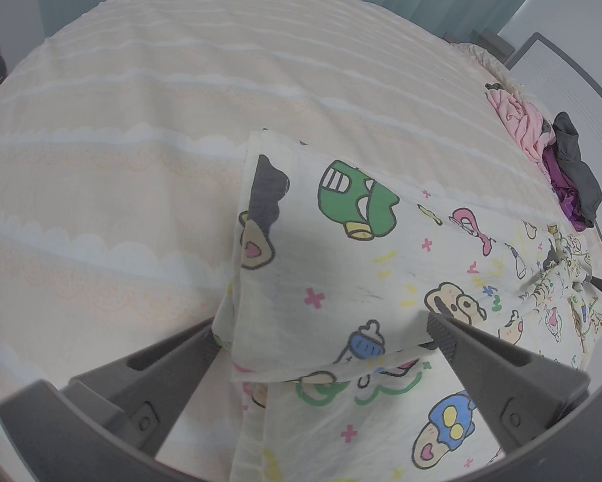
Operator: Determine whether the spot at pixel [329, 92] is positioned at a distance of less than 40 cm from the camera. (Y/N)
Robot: Y
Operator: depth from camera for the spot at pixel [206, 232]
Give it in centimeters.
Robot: 10.1
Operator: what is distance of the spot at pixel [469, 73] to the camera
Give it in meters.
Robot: 0.422
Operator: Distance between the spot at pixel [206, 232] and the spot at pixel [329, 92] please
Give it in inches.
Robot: 6.4
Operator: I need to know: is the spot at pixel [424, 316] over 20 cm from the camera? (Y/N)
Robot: N
